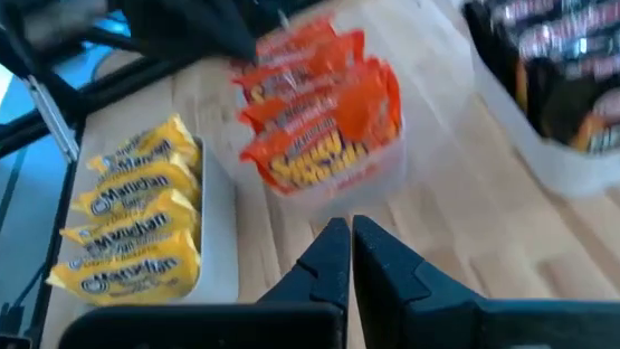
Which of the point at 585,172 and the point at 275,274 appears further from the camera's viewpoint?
the point at 275,274

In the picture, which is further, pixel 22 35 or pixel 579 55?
pixel 579 55

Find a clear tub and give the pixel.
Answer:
(332,179)

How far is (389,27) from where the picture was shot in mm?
529

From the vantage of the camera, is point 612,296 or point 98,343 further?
point 612,296

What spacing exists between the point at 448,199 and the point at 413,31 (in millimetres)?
268

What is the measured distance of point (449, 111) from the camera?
1.366 feet

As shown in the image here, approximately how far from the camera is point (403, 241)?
35.8 cm

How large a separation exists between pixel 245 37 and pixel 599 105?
24.0 centimetres

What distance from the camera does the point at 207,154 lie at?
15.99 inches

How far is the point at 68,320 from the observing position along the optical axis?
1.457ft

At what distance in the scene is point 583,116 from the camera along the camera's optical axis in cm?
24.9

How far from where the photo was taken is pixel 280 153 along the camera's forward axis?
0.987 ft

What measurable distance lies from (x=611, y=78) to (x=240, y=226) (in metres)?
0.367

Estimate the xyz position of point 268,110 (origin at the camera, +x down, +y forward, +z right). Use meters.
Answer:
(-0.063, 0.354, -0.040)

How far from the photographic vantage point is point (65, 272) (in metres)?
0.321

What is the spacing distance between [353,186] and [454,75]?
0.210m

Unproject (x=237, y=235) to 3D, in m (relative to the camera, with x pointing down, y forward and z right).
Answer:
(0.071, 0.428, -0.085)
